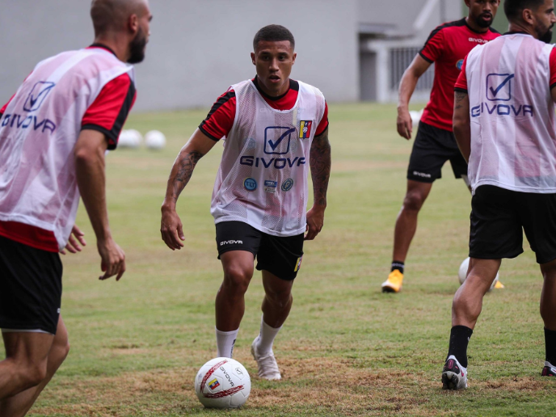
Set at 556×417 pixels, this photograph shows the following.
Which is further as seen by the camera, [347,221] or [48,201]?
[347,221]

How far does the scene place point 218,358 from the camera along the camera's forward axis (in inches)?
379

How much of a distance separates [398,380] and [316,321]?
404 centimetres

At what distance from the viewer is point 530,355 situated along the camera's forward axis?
10434 mm

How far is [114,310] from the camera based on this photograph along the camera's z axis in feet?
52.3

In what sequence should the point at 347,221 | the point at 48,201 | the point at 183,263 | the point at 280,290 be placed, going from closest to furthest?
the point at 48,201 < the point at 280,290 < the point at 183,263 < the point at 347,221

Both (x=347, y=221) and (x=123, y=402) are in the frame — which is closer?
(x=123, y=402)

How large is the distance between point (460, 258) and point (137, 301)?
13.7 ft

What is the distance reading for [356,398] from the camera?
915 cm

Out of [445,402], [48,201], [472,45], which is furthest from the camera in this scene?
[472,45]

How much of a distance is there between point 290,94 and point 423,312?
4.05 metres

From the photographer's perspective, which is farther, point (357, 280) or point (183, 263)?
point (183, 263)

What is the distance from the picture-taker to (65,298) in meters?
17.1

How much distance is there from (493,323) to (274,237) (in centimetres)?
303

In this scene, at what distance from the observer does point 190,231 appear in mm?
24647

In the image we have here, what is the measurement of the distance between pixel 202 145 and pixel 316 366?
2.12 meters

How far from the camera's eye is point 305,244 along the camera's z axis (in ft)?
72.0

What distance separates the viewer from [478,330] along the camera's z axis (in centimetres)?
1200

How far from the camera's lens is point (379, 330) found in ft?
41.5

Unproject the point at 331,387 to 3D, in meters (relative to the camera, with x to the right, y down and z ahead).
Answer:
(0.35, 1.16, 9.80)

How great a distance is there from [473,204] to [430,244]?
11.1m

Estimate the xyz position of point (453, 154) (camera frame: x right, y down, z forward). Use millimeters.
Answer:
(1756, -537, 15122)

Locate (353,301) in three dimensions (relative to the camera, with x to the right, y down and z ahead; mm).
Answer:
(749, 917, 14998)
